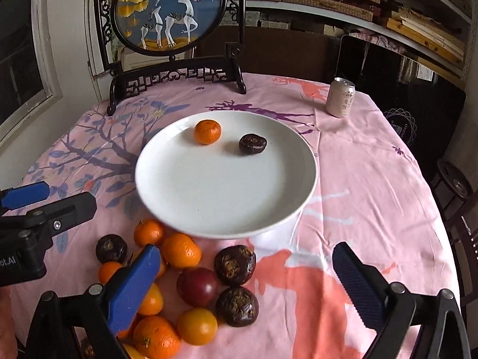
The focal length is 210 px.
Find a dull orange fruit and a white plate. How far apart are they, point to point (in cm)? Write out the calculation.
Dull orange fruit: at (208, 129), depth ≈ 31.5 cm
White plate: at (206, 191), depth ≈ 26.9 cm
Offset across the image ≈ 9.7 cm
Depth offset = 31.5 − 26.9 = 4.6 cm
Straight-line distance = √(offset across the image² + depth offset²) = √(9.7² + 4.6²) = 10.7 cm
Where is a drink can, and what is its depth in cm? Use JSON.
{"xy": [341, 94], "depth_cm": 40.6}
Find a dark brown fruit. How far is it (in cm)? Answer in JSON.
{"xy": [236, 307], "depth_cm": 15.9}
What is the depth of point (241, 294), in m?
0.169
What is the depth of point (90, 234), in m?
0.213
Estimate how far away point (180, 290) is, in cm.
16.2
